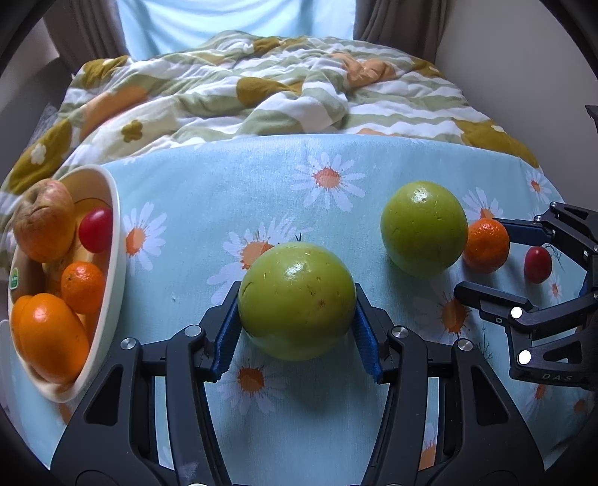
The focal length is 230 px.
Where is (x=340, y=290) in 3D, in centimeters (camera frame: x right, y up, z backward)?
(1.6, -2.3, -8.2)

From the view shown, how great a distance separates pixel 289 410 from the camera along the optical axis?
0.10 metres

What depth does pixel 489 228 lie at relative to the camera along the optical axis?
4.33 inches

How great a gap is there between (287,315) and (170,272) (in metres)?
0.10

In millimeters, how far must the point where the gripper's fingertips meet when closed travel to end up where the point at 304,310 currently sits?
58

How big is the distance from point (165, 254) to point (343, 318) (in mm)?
121

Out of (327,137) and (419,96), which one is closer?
(327,137)

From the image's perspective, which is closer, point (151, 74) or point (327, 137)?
point (327, 137)

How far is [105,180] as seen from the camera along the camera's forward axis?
124 mm

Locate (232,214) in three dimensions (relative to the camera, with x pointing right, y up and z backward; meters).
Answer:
(-0.044, 0.010, -0.151)

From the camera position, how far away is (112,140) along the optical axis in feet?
1.39

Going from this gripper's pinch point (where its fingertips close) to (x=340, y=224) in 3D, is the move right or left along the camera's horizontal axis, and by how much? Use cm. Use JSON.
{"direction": "right", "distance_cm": 2.8}

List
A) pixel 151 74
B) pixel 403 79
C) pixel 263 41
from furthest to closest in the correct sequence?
pixel 263 41
pixel 403 79
pixel 151 74

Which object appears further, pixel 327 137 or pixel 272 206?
pixel 327 137

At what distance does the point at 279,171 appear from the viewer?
0.17 meters

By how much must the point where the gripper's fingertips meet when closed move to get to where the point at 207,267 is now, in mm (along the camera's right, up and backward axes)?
(-55, 10, -3)

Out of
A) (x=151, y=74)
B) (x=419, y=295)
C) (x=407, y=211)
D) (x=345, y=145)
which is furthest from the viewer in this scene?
(x=151, y=74)

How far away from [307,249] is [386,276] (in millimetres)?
67

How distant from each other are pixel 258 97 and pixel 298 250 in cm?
51.7

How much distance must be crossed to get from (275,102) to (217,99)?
209 mm

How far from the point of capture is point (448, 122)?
0.41 meters

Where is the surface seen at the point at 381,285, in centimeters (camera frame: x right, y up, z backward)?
(5.0, -3.4, -12.8)

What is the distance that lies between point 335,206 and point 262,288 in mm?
90

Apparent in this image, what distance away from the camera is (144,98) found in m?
0.53

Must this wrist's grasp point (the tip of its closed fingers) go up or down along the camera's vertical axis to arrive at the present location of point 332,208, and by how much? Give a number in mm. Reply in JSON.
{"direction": "up", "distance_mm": 48}

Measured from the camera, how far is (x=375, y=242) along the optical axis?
0.14 meters

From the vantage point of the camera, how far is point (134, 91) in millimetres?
490
